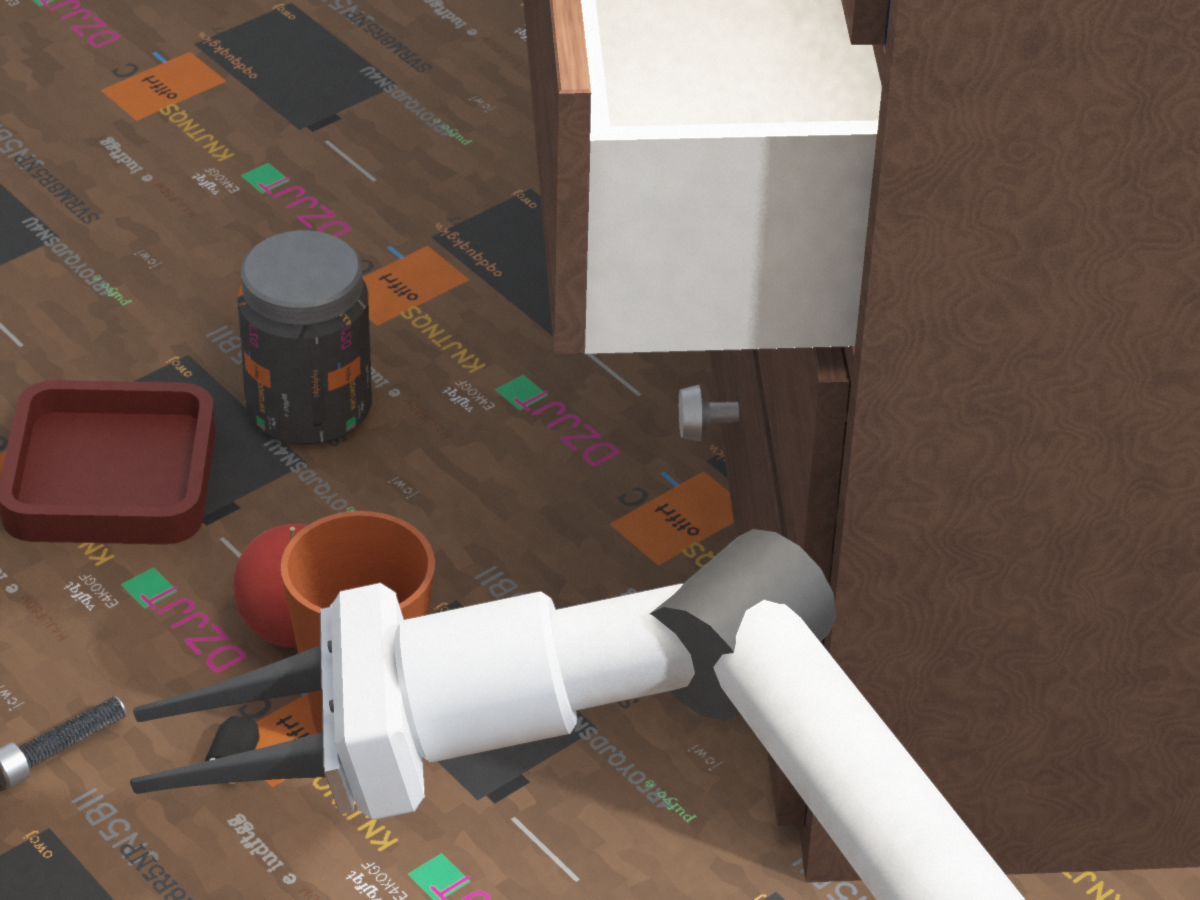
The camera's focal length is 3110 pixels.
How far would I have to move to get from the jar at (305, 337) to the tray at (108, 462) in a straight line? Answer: 0.13 m.
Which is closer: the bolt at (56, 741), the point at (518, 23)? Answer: The bolt at (56, 741).
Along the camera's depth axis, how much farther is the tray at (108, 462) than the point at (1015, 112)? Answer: 0.48 m.
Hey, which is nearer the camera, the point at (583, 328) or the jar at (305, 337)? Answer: The point at (583, 328).
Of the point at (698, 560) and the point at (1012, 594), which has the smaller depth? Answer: The point at (1012, 594).
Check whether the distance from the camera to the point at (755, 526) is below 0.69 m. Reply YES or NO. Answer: NO.
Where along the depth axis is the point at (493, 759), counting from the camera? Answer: 1.46 m.
